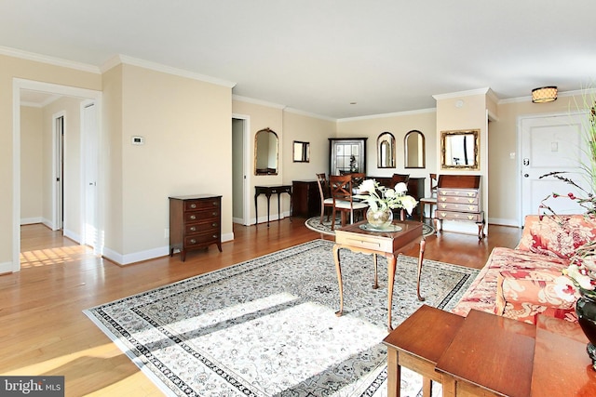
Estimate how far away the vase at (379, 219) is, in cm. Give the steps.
Edge pixels: (366, 218), (392, 218)
Real size: about 20.9 cm
Apparent size = 392 - 366 = 26 px
Focal length: about 320 px
Depth = focal length * real size / apparent size = 320 * 20.9 / 26 = 257.2 cm
